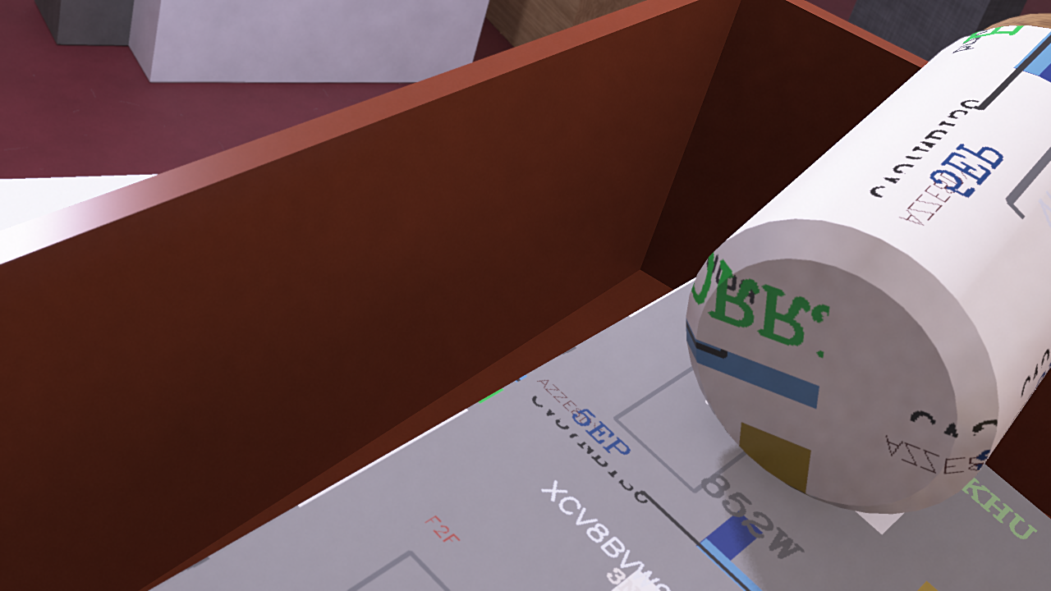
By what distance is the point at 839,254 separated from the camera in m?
0.283

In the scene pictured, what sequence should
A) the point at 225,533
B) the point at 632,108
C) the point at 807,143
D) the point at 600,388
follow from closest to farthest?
the point at 600,388 → the point at 225,533 → the point at 632,108 → the point at 807,143

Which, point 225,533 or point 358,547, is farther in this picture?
point 225,533

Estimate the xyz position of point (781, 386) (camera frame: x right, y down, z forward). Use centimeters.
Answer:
(5.4, 1.9, 30.5)

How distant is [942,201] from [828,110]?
18.6cm

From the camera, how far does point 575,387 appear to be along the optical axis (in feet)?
1.067

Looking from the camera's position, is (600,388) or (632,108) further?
(632,108)

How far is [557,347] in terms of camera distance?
0.484 metres

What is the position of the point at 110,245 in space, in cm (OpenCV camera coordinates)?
(-7.8, -0.9, 27.3)

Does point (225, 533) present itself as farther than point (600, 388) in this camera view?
Yes

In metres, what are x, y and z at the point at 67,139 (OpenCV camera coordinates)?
(-0.611, -0.208, 1.930)

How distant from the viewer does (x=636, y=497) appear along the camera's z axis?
30.7 centimetres

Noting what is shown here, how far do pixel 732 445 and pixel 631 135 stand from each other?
6.21 inches

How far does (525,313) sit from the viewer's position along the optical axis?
46.7 cm

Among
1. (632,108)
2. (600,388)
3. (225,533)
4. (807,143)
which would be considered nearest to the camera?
(600,388)

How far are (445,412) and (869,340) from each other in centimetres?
18.1

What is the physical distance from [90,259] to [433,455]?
0.078 metres

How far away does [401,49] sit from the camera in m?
2.286

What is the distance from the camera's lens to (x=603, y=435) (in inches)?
12.48

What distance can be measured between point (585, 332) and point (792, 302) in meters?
0.205

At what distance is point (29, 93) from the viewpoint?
200.2 cm

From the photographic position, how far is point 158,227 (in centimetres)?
28.3

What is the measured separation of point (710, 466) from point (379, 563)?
8.7 centimetres
